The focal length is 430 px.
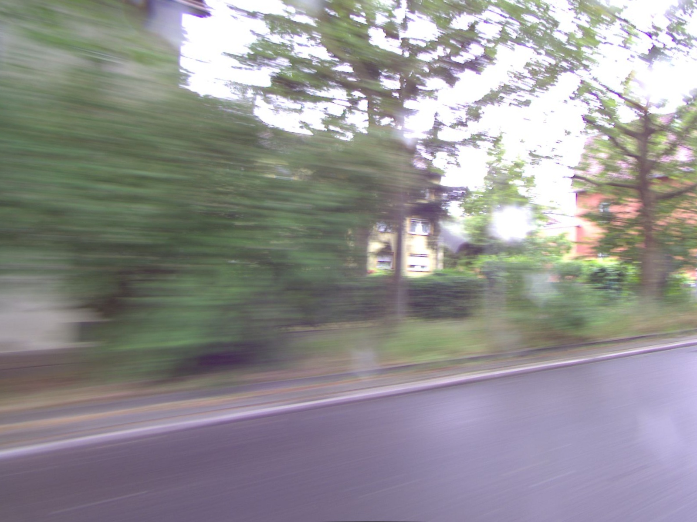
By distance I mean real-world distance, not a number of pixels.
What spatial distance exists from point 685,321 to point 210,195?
34.7 feet

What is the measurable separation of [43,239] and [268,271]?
203cm

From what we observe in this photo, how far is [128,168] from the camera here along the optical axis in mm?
4203

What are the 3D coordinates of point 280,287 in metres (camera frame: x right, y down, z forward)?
(-0.76, 0.29, 4.85)

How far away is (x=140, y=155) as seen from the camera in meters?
4.28

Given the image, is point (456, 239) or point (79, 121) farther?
point (456, 239)

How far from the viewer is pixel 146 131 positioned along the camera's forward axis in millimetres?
4433

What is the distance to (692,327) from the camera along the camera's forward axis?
9.25 metres

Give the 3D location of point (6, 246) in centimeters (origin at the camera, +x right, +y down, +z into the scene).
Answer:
(-287, -12, 379)

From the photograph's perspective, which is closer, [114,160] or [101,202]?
[101,202]

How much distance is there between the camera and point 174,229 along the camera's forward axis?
4372mm

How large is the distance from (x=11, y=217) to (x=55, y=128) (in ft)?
2.93

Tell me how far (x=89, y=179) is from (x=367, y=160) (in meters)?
3.10

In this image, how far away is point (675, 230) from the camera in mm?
13208

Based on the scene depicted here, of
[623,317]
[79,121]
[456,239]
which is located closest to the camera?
[79,121]

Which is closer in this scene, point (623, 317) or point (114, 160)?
point (114, 160)

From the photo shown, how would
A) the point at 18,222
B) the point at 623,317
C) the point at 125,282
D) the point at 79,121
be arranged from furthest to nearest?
1. the point at 623,317
2. the point at 125,282
3. the point at 79,121
4. the point at 18,222

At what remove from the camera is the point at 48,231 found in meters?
3.75

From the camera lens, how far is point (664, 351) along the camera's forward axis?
735 cm

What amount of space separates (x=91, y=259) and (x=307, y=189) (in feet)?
7.21

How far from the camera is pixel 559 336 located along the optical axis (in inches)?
290

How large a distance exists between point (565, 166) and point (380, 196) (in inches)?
391

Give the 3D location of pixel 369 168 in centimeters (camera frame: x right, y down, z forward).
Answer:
(28, -114, 553)
